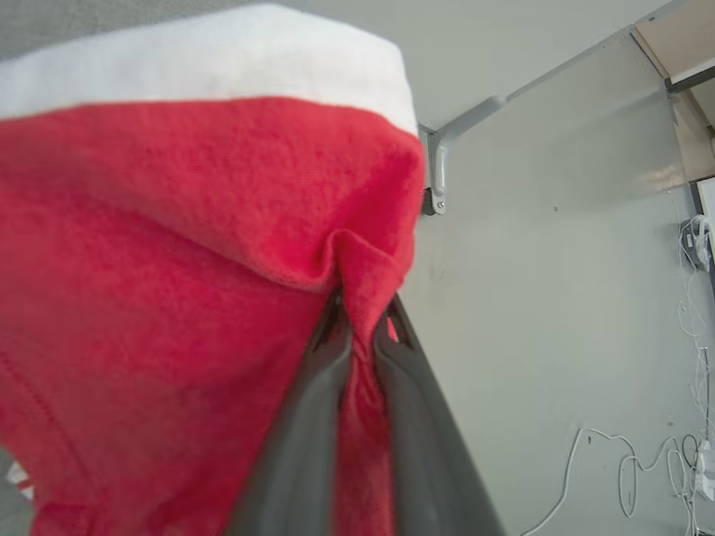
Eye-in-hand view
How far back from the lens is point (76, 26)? Roughly 183 millimetres
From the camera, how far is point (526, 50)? Roughly 612 millimetres
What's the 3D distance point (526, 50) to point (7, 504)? Roughly 783 millimetres
